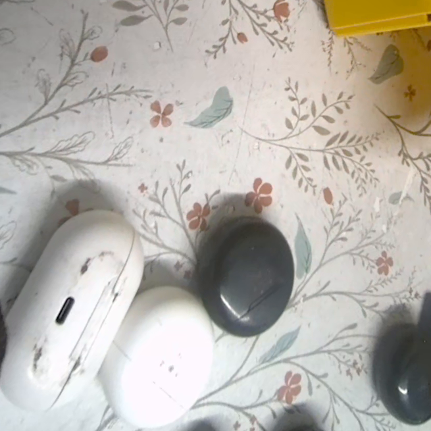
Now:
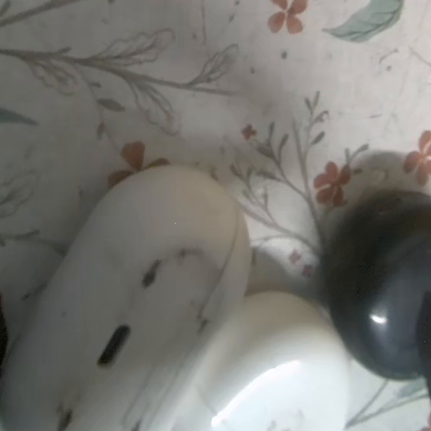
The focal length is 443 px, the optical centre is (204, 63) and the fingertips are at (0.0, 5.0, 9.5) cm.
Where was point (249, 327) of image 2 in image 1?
[147, 304]
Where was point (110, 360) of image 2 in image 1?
[62, 319]
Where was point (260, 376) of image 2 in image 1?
[153, 332]
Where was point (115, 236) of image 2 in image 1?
[61, 254]
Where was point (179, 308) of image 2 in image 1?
[101, 286]
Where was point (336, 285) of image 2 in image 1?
[203, 280]
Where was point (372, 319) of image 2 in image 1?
[223, 296]
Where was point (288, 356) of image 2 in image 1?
[170, 319]
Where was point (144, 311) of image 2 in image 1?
[81, 288]
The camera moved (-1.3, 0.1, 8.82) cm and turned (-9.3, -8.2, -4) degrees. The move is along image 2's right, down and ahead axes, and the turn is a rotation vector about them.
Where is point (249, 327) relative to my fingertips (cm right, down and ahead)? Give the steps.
In image 1: (147, 304)
Lens distortion: small, but non-square pixels can throw off triangulation
Depth ≈ 10.7 cm
Right of the camera ≈ 1.1 cm
Down from the camera ≈ 6.0 cm
Offset = (right, down, depth) - fingertips = (1.1, 6.0, 10.7) - (0.0, 5.0, 9.5) = (1.1, 1.0, 1.2) cm
Would closing now pinch that exact spot? maybe
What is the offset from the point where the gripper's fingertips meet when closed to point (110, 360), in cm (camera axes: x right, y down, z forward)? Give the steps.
In image 1: (62, 319)
Lens distortion: small
With the camera's turn undone = (62, 319) rotated by (9.3, 8.2, 4) degrees = (124, 217)
Parallax in y = 217 - 360 = -143 px
Pixels from centre = 217 - 63 = 154 px
Depth = (focal length * move down - pixels from centre * move ahead) / parallax = (443 * 0.1 - 154 * 8.82) / (-143) = (44.3 - 1358.28) / (-143) = -1313.98 / (-143) = 9.2 cm
Right of the camera ≈ -2.0 cm
Down from the camera ≈ 5.8 cm
Offset = (right, down, depth) - fingertips = (-2.0, 5.8, 9.2) - (0.0, 5.0, 9.5) = (-2.0, 0.8, -0.3) cm
Would closing now pinch that exact spot? yes
